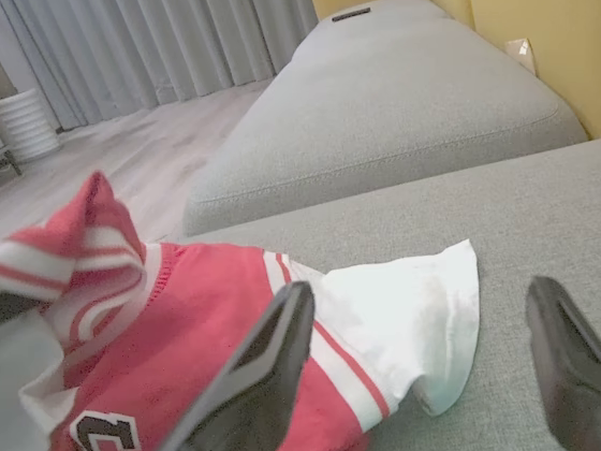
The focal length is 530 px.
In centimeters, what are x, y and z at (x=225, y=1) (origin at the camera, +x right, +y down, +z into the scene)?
(-47.0, -147.4, 373.1)

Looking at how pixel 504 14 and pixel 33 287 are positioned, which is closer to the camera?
pixel 33 287

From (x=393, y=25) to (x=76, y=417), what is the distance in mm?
1496

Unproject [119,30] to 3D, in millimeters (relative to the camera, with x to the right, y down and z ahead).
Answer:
(-1180, -1302, 3918)

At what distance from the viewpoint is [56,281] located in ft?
0.70

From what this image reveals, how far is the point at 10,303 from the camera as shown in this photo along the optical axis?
0.21m

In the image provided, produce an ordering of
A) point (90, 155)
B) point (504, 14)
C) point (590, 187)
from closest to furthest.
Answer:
point (590, 187) < point (504, 14) < point (90, 155)

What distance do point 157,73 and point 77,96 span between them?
0.60 metres

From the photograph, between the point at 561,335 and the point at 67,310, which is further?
the point at 67,310

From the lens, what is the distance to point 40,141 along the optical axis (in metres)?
3.45

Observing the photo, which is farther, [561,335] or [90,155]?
[90,155]

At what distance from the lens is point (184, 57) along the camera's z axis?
154.90 inches

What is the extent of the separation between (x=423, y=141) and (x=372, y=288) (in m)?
0.43

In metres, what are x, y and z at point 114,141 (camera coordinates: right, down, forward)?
(-1.031, -0.474, 3.307)

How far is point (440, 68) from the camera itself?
87.1cm

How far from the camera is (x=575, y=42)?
2.129 ft

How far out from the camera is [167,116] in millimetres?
3581

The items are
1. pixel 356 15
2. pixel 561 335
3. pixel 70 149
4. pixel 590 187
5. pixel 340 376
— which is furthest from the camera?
pixel 70 149

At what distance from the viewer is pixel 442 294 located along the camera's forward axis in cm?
26.0

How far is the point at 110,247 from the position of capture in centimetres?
22.6

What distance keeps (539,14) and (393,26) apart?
0.76 m

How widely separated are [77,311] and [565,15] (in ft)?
2.33

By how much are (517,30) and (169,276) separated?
943 mm
